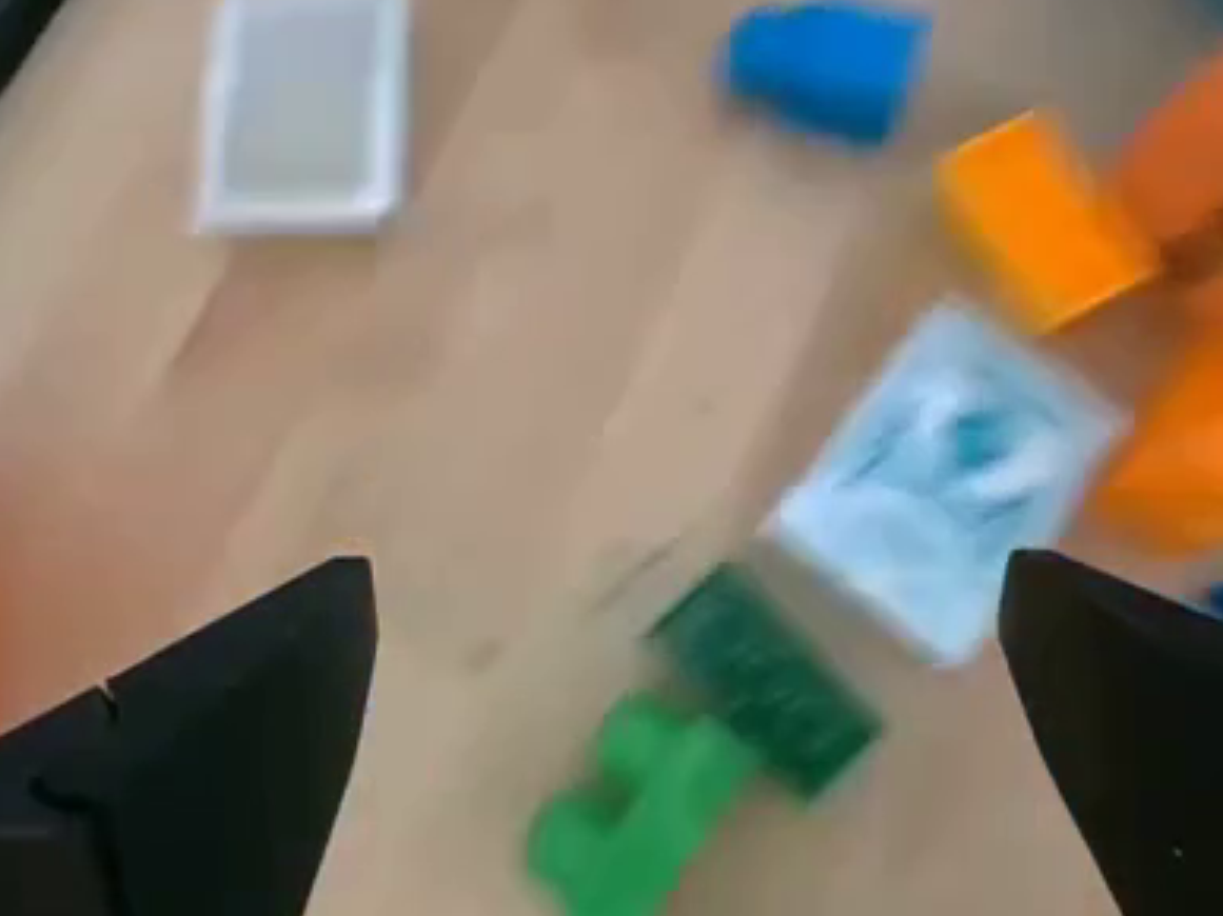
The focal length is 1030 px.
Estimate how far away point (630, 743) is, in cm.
27.2
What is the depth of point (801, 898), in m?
0.284
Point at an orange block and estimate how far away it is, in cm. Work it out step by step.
Position in the image: (1060, 244)
Opposite edges: (984, 134), (1098, 305)
Apparent size = √((1098 - 984)² + (305 - 134)²) = 206 px
Real size ≈ 6.4 cm
Depth = focal length · real size / apparent size = 1030 · 6.4 / 206 = 32.0 cm
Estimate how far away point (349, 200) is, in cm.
33.0
